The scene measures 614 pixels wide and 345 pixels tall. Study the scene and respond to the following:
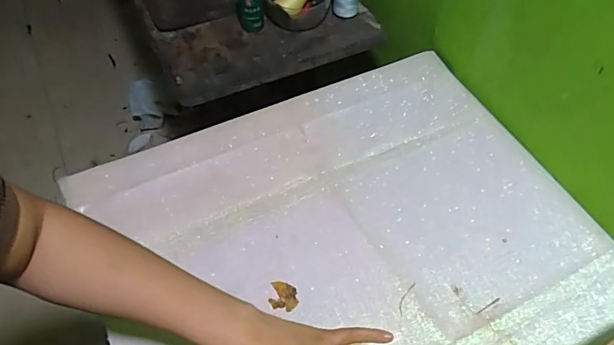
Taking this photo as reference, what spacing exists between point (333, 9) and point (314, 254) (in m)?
0.47

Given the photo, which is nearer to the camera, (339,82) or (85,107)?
(339,82)

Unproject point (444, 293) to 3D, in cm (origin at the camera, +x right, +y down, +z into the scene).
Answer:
(16.6, 14.6, 53.1)

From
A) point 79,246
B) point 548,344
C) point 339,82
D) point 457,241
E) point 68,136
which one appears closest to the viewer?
point 79,246

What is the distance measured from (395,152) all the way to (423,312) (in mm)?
234

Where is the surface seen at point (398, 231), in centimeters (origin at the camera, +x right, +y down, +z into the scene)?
(12.0, 7.7, 58.0)

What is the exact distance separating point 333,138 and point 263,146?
10.1 centimetres

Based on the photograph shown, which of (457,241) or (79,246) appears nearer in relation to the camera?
(79,246)

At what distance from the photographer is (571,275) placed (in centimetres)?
53.6

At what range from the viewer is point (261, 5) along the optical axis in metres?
0.78

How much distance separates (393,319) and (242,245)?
0.21 meters

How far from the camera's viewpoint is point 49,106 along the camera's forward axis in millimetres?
1685

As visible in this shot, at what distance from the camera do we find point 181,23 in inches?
32.25

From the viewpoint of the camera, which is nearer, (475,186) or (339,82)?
(475,186)

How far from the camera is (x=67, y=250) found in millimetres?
338

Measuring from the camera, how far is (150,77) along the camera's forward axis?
60.89 inches

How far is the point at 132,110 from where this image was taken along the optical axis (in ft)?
5.18

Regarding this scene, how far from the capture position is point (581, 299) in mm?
518

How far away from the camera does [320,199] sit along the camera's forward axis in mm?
613

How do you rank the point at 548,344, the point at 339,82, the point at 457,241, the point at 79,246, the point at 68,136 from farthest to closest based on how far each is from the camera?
the point at 68,136 → the point at 339,82 → the point at 457,241 → the point at 548,344 → the point at 79,246

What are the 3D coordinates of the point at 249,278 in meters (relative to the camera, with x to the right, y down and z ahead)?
(-0.069, 0.130, 0.553)

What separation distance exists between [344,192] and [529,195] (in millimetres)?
254

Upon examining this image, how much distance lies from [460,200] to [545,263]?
128mm
